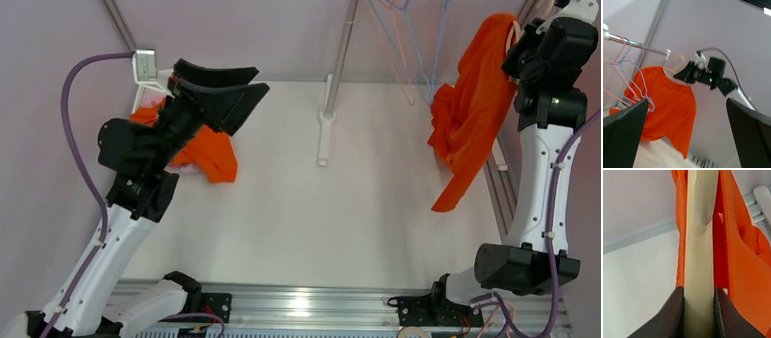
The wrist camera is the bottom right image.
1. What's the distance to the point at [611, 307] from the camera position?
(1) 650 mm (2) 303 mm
1
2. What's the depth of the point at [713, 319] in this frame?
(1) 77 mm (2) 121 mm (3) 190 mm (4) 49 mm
2
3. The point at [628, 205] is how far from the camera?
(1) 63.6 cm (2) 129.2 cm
1
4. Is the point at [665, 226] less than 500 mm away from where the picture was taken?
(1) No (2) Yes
1
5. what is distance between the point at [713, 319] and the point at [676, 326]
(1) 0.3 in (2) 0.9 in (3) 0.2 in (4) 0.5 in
2
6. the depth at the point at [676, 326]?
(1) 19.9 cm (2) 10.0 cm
2
